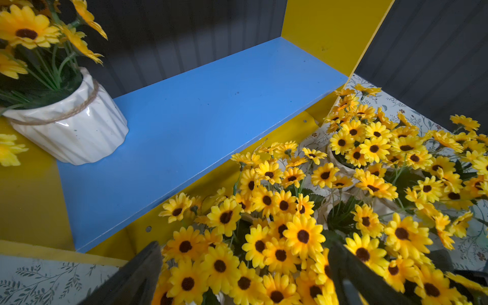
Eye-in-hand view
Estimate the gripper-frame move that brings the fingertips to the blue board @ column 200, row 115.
2.7 inches to the left; 0.5 inches up; 8.3 inches forward

